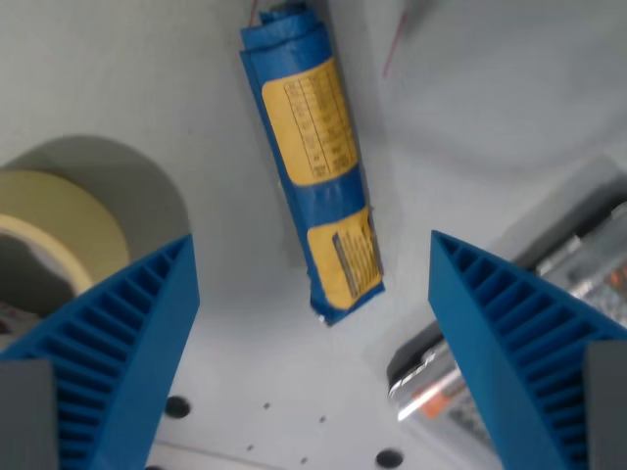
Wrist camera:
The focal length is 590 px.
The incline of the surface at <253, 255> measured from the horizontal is 0°.
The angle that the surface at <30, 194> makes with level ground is 88°.
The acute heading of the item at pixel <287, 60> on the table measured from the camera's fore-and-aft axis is 13°.
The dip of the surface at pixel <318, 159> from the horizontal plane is 2°.
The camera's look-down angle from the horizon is 64°.
